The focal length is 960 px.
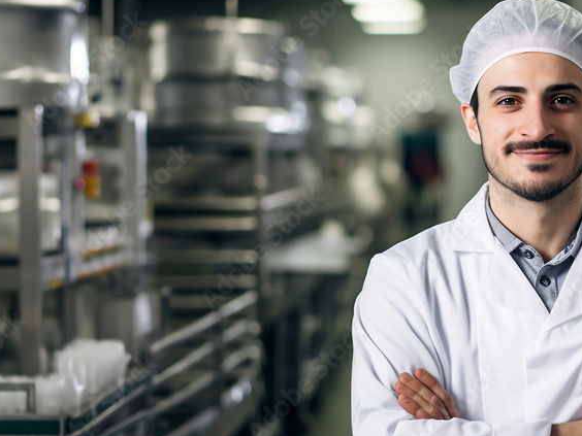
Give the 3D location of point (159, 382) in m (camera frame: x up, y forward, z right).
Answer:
(-0.39, 2.31, -0.31)

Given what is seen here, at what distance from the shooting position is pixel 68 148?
239cm

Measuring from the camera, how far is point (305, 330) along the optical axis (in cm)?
565

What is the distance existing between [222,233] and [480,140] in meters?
3.17

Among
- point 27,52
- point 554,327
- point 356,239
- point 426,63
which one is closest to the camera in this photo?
point 554,327

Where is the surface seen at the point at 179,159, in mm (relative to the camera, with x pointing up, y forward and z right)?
(277, 4609, -526)

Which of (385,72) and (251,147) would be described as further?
(385,72)

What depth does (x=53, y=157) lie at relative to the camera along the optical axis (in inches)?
97.2

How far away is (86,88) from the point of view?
7.91ft

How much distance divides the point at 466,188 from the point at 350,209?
19.3 feet

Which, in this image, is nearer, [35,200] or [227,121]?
[35,200]

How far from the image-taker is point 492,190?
1476 mm

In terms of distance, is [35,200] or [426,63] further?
[426,63]

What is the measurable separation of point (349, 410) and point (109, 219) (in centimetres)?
299

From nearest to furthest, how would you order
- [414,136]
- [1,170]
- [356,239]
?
[1,170] → [356,239] → [414,136]

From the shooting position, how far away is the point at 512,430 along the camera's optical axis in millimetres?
1250

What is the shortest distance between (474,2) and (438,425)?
42.3ft

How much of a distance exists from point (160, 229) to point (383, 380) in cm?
329

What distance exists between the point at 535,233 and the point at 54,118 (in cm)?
131

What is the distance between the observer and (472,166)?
14.3 m

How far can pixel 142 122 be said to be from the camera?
3.07 metres

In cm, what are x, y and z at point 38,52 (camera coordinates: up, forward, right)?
(37, 218, -55)

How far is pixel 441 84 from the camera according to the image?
14.1m
